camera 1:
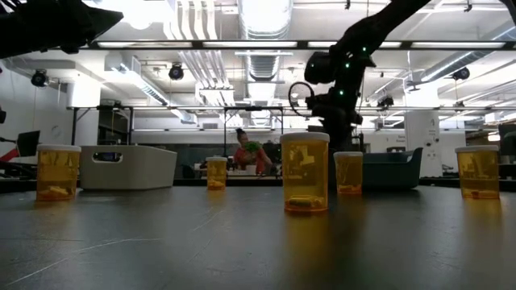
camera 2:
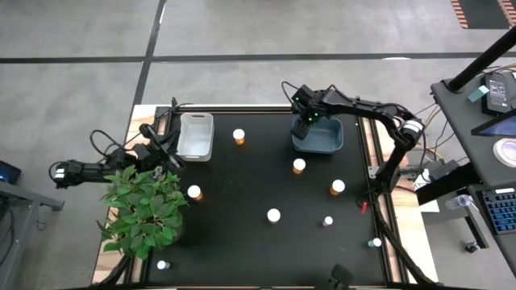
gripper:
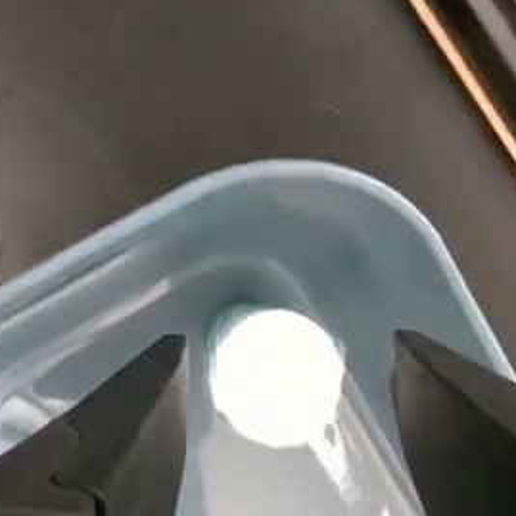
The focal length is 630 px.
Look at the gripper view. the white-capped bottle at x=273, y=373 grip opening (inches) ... 1
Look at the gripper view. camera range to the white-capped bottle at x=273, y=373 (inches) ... 5
